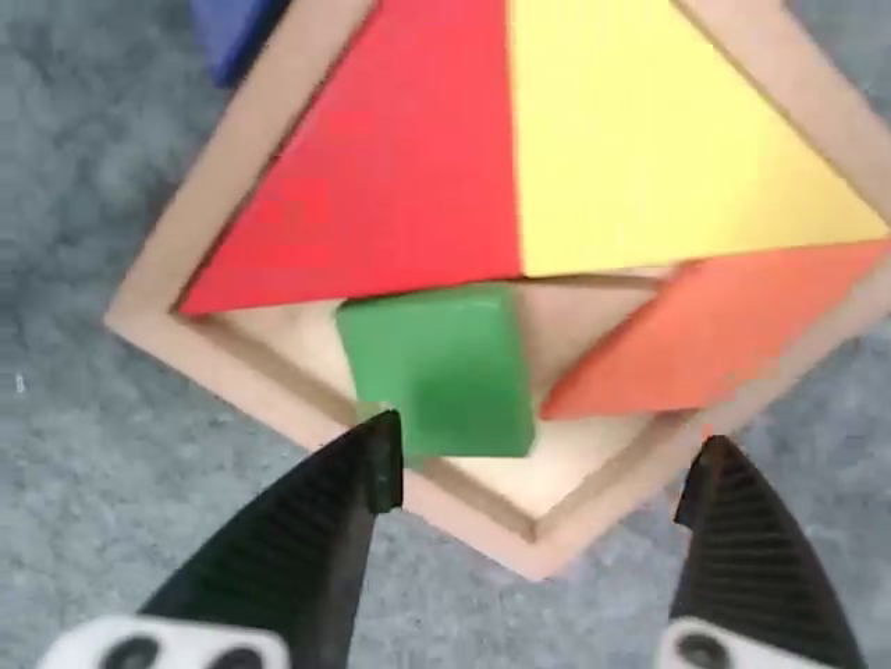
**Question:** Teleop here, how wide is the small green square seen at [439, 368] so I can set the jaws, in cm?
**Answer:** 3.8 centimeters

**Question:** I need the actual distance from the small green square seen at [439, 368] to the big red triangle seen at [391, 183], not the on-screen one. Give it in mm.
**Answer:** 38 millimeters

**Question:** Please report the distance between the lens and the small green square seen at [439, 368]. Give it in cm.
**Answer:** 12.9 centimeters

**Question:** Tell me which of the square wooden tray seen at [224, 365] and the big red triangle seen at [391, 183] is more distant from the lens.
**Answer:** the square wooden tray

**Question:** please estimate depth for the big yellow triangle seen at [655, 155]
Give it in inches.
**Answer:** 4.5 inches

